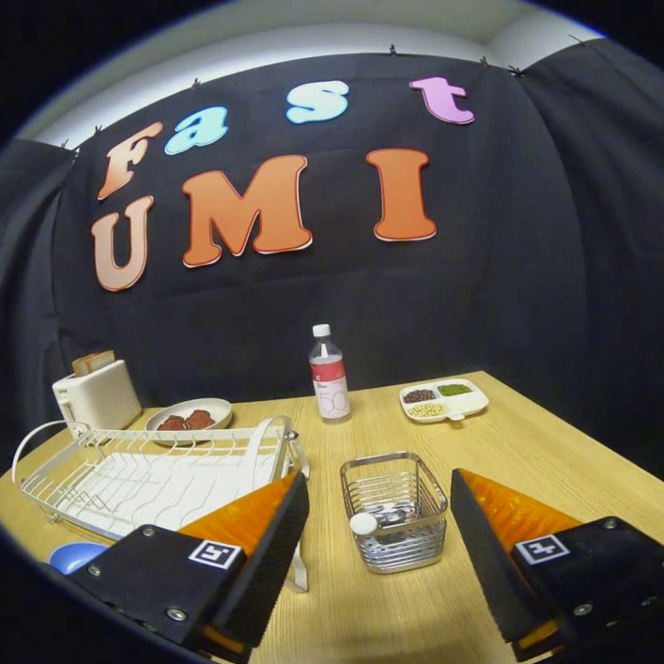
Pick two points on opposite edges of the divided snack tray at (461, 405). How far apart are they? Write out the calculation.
True size ≈ 15.4 cm
Opposite edges: (400, 403), (486, 397)
Size in pixels = √((486 − 400)² + (403 − 397)²) = 86 px
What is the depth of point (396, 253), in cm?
69.7
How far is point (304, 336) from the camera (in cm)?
72.6
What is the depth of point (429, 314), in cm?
73.3
